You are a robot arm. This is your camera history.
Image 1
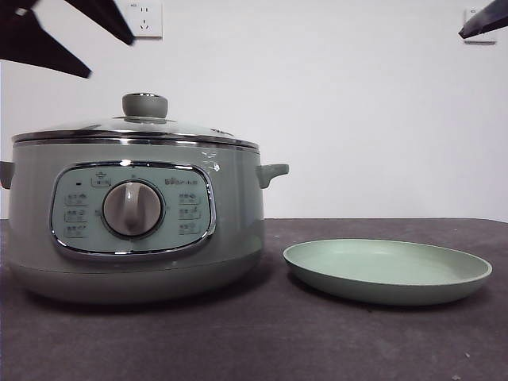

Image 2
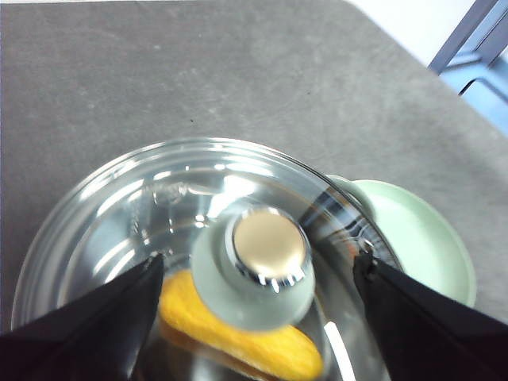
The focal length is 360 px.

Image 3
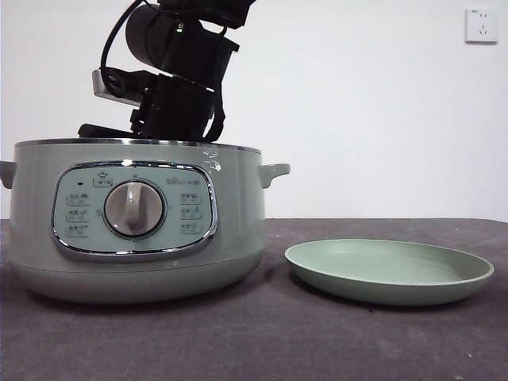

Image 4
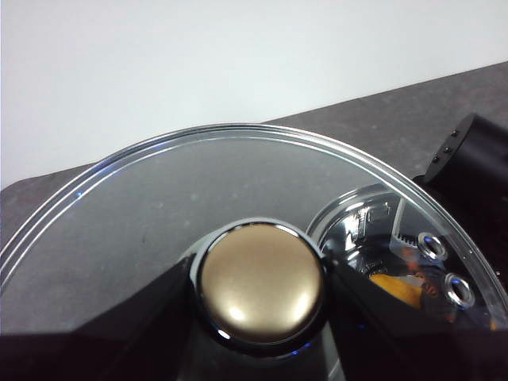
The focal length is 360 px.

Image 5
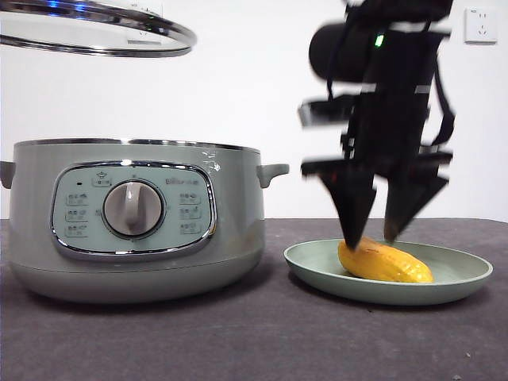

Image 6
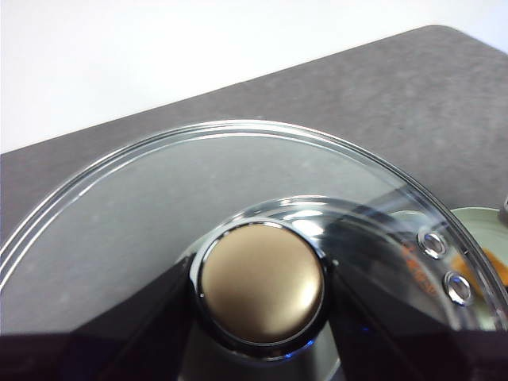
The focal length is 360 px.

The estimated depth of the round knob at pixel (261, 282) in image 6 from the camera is 104 millimeters.
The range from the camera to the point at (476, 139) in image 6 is 627 millimeters.
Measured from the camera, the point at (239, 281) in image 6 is 104 millimeters away.
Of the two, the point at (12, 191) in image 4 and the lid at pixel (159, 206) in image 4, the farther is the point at (12, 191) in image 4.
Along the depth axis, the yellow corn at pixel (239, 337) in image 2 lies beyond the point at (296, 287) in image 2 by 65 millimeters.
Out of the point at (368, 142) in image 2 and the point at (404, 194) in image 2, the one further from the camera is the point at (368, 142) in image 2.
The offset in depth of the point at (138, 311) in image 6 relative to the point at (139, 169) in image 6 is -82 millimeters.
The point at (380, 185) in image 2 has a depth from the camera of 500 millimeters.
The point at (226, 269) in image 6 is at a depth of 106 millimeters.
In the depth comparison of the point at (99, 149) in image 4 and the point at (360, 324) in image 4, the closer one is the point at (360, 324) in image 4.
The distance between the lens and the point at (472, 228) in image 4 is 228 millimeters.
